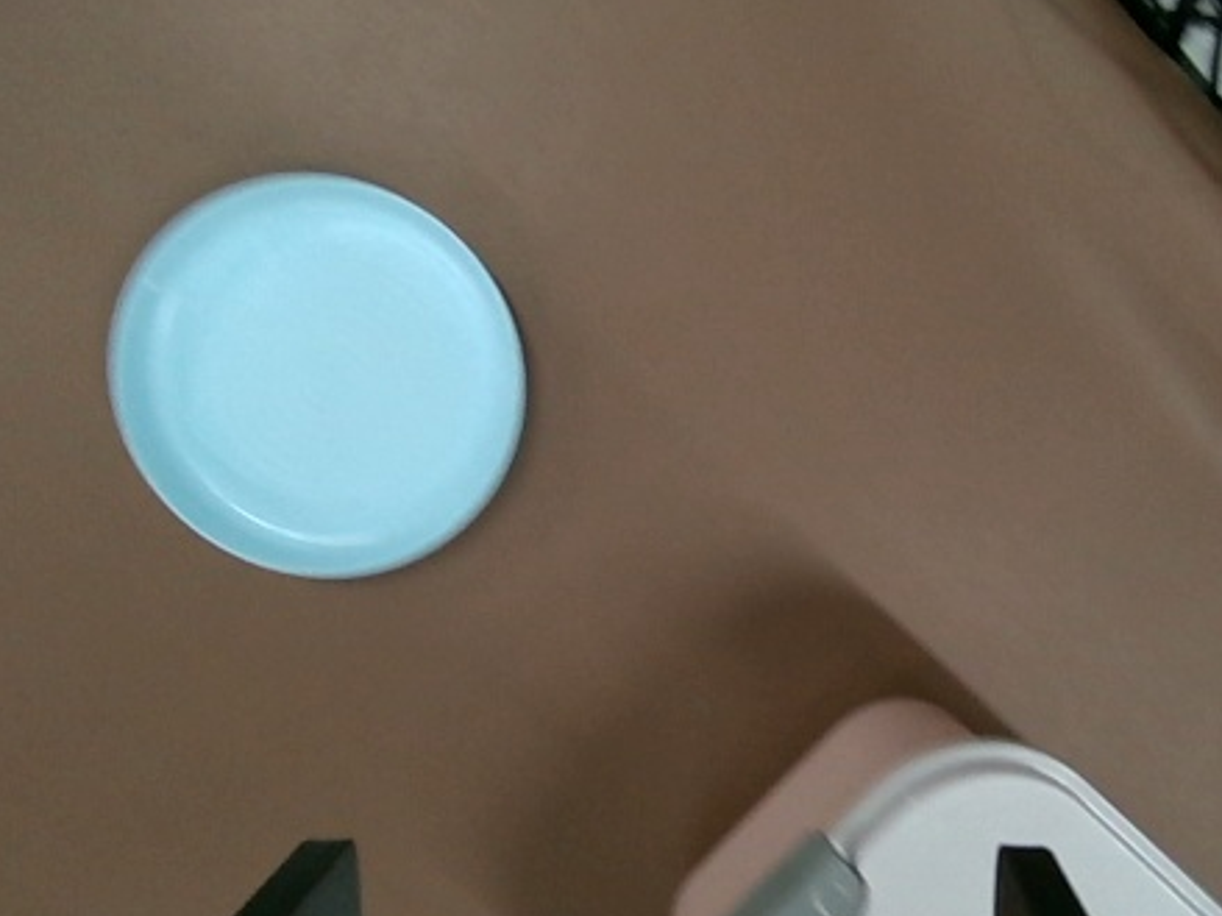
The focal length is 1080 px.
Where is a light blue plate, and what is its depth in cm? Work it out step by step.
Location: (318, 360)
Opposite edges: (129, 282), (505, 470)
Apparent size = sqrt((505 - 129)^2 + (470 - 282)^2) = 420 px
Real size ≈ 19.0 cm
Distance from the camera = focal length * real size / apparent size = 1080 * 19.0 / 420 = 48.9 cm
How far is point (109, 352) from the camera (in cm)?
50.6
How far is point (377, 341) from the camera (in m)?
0.512
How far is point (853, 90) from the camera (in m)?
0.531
